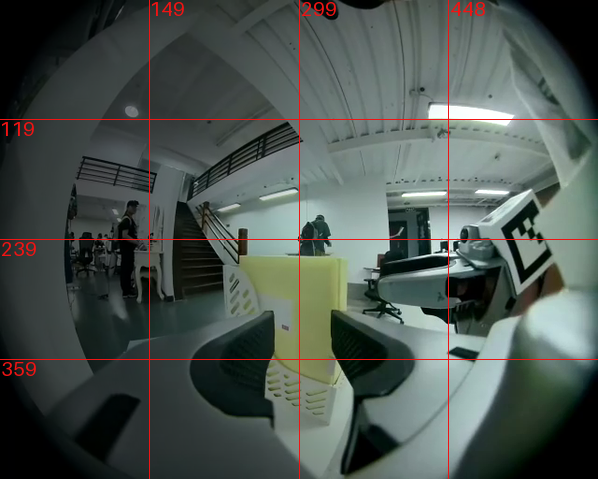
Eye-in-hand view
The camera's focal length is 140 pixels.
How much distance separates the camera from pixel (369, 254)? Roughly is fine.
~2.9 meters
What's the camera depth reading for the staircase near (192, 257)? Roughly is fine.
~2.7 meters
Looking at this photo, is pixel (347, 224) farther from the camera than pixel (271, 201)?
No
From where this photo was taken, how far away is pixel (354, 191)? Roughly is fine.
~3.1 meters
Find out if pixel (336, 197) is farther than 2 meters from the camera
Yes
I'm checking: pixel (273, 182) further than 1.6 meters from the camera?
Yes
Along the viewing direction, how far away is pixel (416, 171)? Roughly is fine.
~2.5 meters
